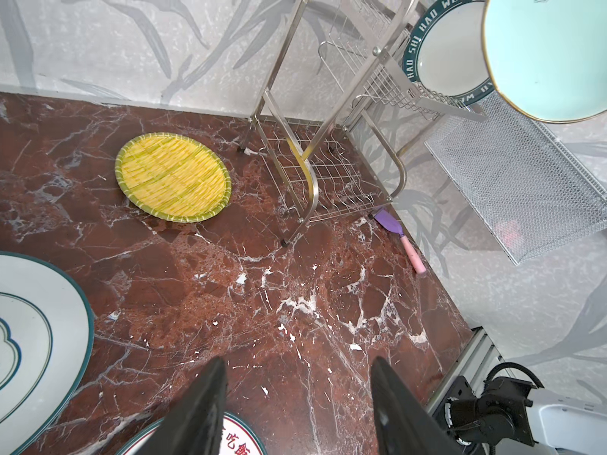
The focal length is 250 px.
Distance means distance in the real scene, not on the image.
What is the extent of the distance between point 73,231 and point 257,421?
340mm

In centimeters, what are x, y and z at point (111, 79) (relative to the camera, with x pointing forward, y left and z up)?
(46.8, 35.4, 25.5)

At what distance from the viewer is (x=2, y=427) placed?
0.229 metres

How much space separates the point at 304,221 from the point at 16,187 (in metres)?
0.394

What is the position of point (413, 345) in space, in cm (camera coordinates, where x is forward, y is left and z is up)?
(55.8, -24.0, -24.1)

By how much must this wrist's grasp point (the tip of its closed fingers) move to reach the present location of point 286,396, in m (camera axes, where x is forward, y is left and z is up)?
(0.280, 0.024, -0.181)

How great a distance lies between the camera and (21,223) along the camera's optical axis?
12.36 inches

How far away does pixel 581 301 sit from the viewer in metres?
0.576

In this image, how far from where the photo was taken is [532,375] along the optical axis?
518mm

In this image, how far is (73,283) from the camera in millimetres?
292

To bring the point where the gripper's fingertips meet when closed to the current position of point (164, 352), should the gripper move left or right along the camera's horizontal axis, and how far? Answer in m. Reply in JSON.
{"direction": "left", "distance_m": 0.175}

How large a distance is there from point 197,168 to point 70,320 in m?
0.286

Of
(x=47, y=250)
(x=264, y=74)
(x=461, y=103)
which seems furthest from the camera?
(x=264, y=74)

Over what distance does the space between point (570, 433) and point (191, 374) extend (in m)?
0.527

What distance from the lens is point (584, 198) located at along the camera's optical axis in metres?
0.523

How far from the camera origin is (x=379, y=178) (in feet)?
2.924

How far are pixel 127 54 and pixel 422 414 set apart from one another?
2.007 ft

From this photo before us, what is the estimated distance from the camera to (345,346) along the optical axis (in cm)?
46.7

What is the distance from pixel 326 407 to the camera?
0.396 m

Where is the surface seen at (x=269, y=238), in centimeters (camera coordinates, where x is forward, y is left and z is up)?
(49.9, 6.5, -2.0)

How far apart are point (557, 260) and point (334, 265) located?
20.68 inches

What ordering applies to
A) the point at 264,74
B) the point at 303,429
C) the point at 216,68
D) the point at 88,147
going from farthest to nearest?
the point at 264,74
the point at 216,68
the point at 88,147
the point at 303,429

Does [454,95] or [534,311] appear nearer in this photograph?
[454,95]

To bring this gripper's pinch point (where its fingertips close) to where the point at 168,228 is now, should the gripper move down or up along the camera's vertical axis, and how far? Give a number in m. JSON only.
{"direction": "up", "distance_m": 0.049}

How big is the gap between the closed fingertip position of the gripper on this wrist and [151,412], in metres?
0.300

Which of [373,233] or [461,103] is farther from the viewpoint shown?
[373,233]

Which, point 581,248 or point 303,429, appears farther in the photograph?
point 581,248
